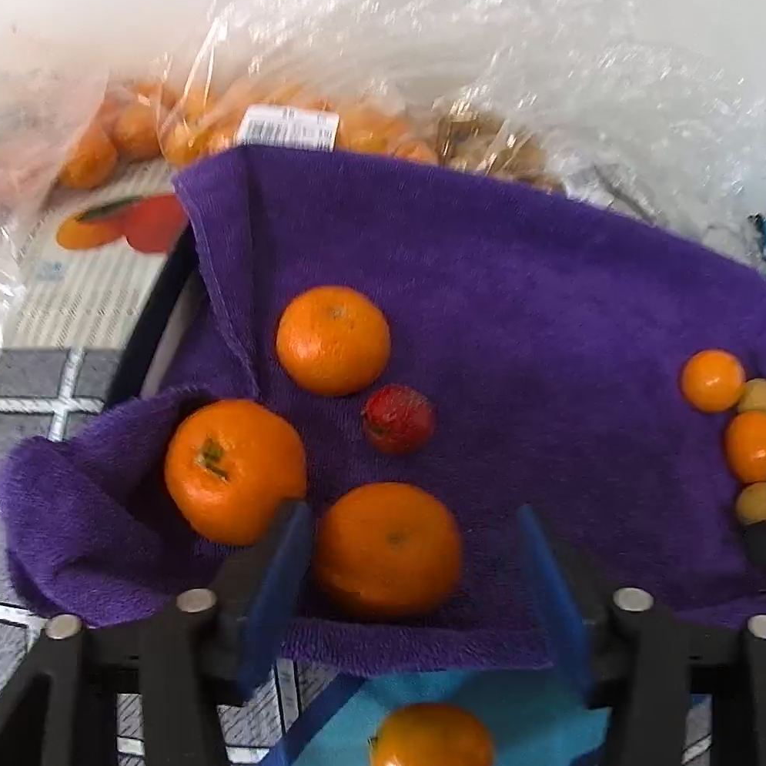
Question: I need the width of the small red fruit at pixel <398, 417>. I need it in inches. Leave out the unit.
Answer: 0.9

Question: How distant is the purple towel at pixel <547, 323> from the orange at pixel <235, 459> in inches? Leave out the unit.
Answer: 6.1

